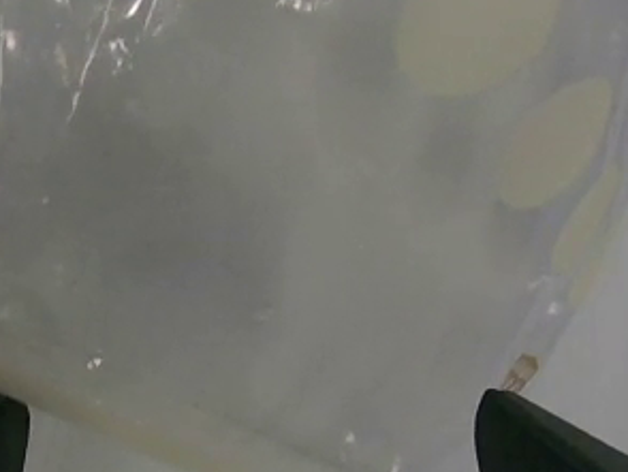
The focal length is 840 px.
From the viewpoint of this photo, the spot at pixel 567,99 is 276 millimetres away.
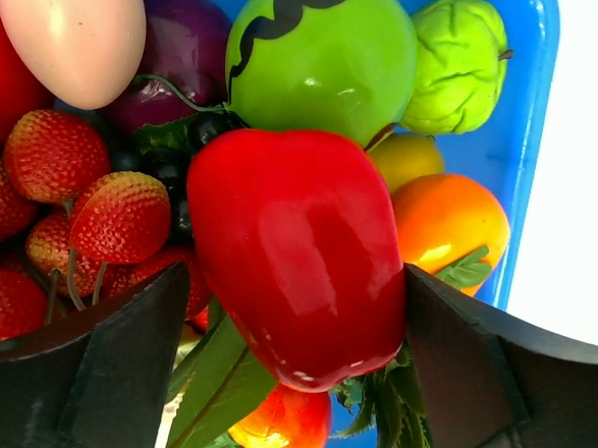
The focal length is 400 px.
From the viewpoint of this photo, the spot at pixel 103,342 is 86 millimetres away.
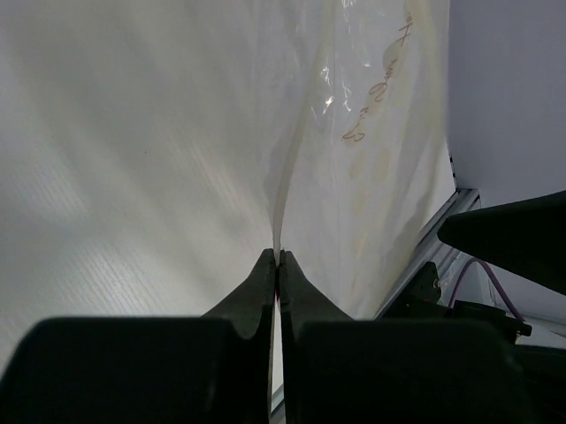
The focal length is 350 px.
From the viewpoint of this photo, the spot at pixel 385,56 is 424 millimetres away.
